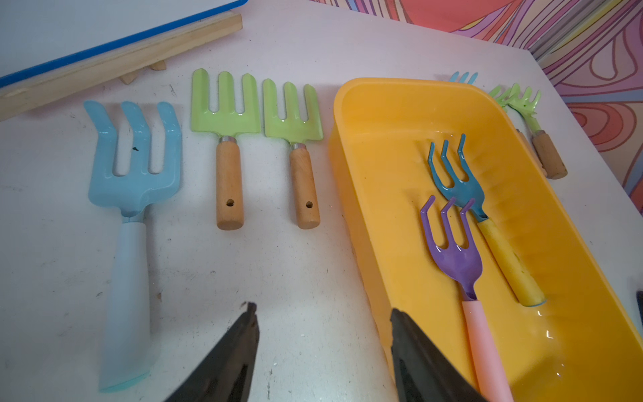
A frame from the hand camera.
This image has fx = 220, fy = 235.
If this photo were mirrored by mistake, on which side of the hand rake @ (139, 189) would the yellow handle @ (527, 292) appear, left or right?

left

Imagine showing someone this image flipped left-to-right; which object would they see farther right, the hand rake or the yellow handle @ (527, 292)?

the hand rake

Taking image rows numbered from the bottom, is the row of the hand rake minus the row of the yellow handle @ (527, 292) negative or positive?

positive

Would a gripper starting at the right edge of the image have more or less risk of hitting the pink handle @ (490, 372) than one at the left edge?

more

